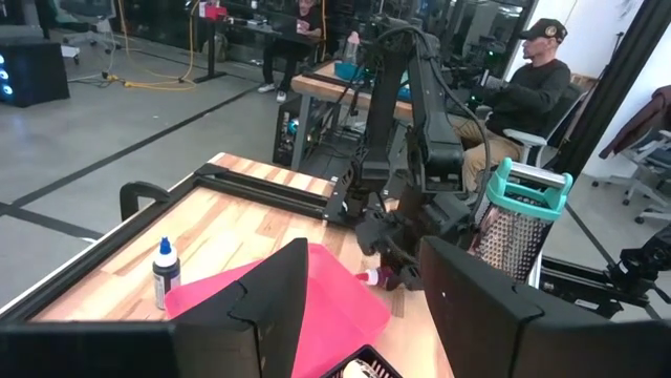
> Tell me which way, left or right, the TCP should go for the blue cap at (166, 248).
left
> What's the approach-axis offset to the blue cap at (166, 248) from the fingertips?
roughly 11.9 in
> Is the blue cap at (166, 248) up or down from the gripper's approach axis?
down
